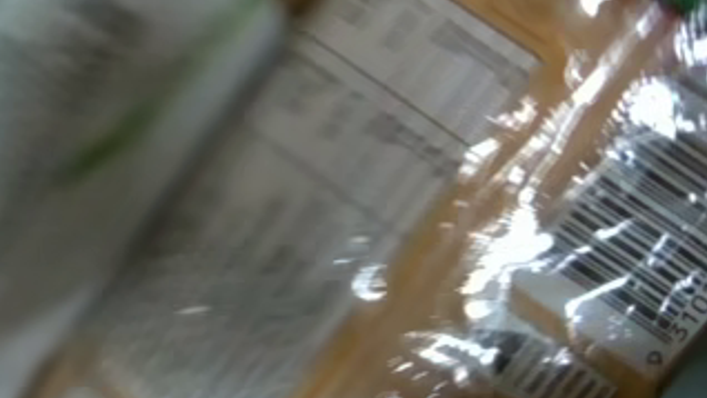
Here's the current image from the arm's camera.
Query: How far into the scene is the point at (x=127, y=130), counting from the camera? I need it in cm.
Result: 10.5
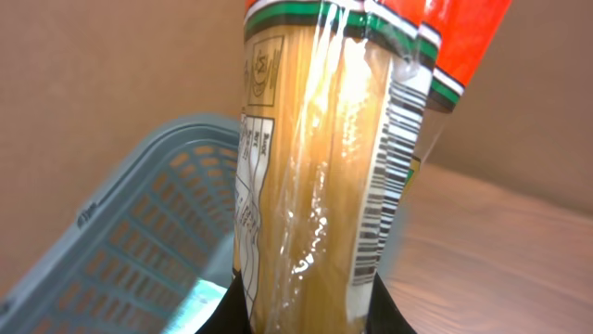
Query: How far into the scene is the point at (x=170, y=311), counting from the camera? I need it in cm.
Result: 44.9
